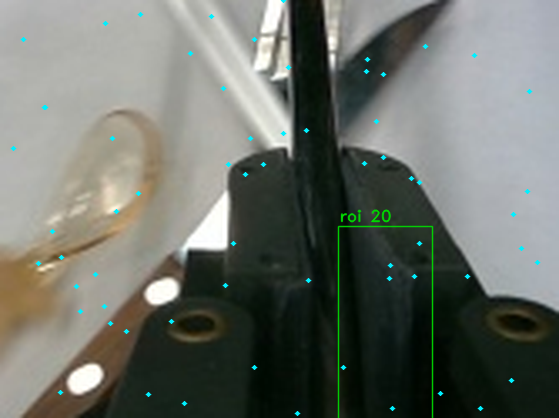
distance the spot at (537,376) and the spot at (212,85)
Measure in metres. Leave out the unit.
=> 0.165
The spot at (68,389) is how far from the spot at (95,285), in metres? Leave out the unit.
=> 0.030
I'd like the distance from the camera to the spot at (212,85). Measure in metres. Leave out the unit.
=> 0.216
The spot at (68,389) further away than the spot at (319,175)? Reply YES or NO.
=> YES
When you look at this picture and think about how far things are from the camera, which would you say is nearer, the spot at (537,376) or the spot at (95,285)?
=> spot at (537,376)
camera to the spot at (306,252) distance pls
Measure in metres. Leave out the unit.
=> 0.085
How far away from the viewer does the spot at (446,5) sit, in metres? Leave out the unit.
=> 0.213
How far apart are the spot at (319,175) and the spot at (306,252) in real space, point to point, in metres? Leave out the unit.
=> 0.024
